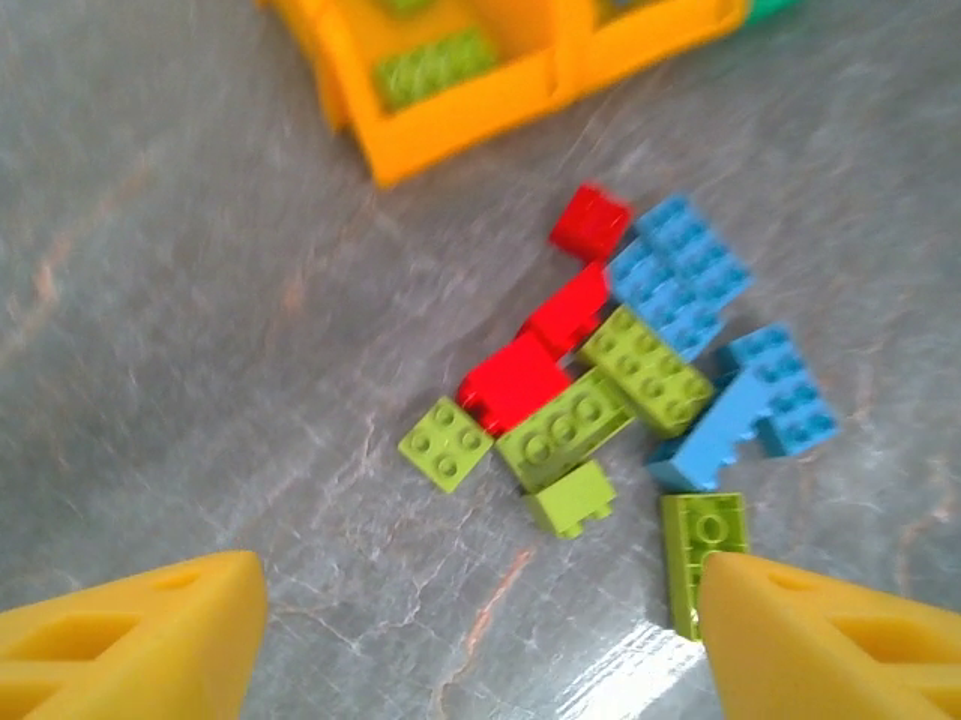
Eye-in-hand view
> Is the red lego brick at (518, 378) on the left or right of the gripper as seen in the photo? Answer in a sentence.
That's right.
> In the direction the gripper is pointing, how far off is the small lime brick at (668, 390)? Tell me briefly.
Looks like 0.186m.
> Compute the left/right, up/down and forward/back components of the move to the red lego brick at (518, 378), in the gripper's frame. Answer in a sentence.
It's 0.017m right, 0.051m down and 0.167m forward.
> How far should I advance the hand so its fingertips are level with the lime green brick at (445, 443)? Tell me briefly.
0.153m from the fingertips.
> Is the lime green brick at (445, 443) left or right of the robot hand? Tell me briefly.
Left!
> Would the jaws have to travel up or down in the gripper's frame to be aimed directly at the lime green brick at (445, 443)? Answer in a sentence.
Move the gripper down.
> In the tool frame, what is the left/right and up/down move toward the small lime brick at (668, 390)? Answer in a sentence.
Move 0.092m right and 0.067m down.
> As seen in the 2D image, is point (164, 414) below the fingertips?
Nope.
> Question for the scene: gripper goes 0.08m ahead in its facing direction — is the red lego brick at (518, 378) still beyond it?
Yep
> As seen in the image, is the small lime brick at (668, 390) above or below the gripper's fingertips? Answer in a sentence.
The small lime brick at (668, 390) appears above the gripper's fingertips in the image.
